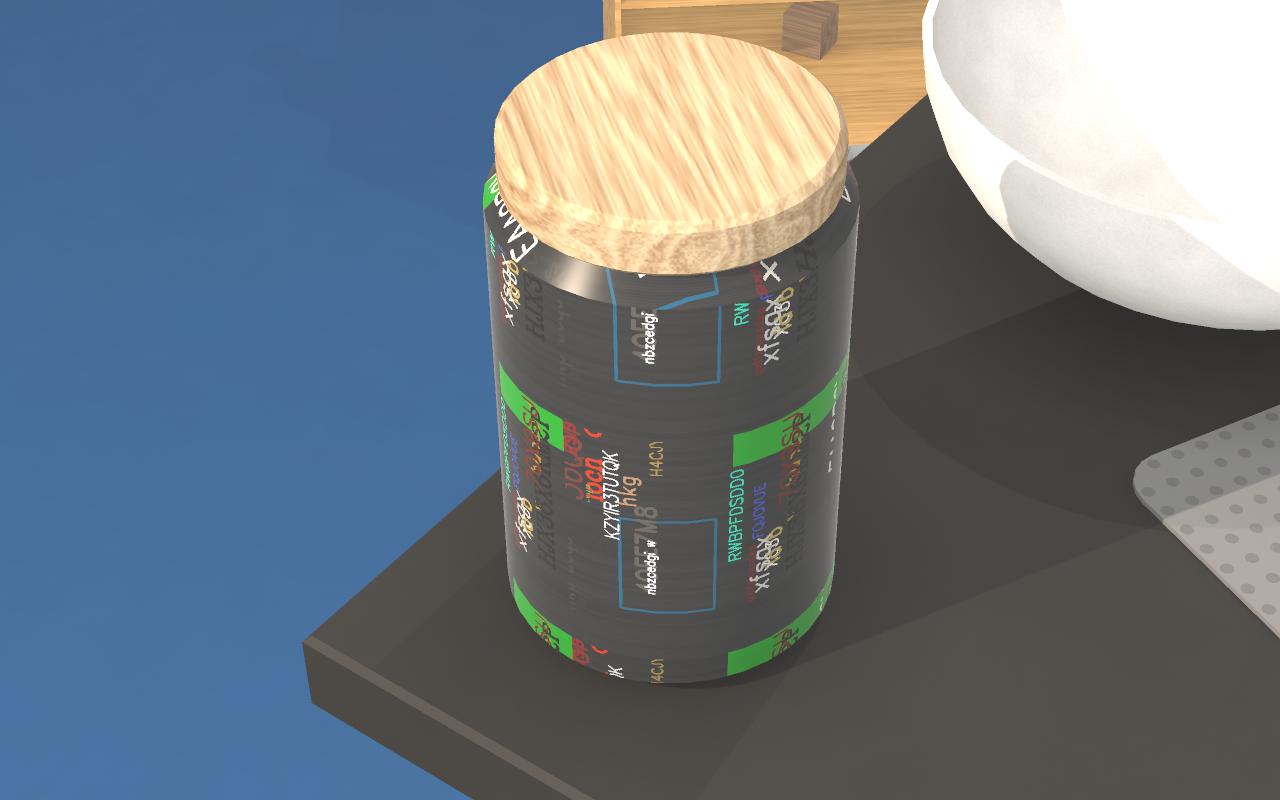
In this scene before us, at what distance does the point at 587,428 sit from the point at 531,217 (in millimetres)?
54

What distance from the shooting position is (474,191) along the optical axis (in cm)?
214.2

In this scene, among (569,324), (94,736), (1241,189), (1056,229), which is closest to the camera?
(569,324)

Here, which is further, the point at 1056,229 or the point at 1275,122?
the point at 1275,122

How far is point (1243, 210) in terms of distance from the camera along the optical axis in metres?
0.714

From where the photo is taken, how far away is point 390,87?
228.5cm

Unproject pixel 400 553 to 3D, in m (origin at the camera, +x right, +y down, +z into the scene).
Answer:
(-0.194, 0.124, 1.762)

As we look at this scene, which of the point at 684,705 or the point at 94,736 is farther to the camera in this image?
the point at 94,736

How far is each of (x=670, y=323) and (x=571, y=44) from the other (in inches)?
74.92

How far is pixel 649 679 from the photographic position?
55.7 cm

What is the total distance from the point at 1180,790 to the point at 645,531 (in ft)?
0.485

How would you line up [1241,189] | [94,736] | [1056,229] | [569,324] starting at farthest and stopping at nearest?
1. [94,736]
2. [1241,189]
3. [1056,229]
4. [569,324]

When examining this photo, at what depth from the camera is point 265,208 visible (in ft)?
6.966

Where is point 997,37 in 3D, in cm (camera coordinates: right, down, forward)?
(11.9, -12.1, 72.6)

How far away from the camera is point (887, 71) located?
2.017 m

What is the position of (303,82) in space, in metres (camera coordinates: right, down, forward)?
(-0.354, -0.334, 2.294)

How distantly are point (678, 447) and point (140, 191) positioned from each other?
1.730 meters

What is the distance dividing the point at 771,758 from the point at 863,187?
9.83 inches

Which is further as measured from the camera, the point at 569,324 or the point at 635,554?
the point at 635,554

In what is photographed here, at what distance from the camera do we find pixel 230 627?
5.582ft

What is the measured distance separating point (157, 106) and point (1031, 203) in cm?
176.5

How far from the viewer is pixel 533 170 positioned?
0.484 m

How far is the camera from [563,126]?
497 millimetres
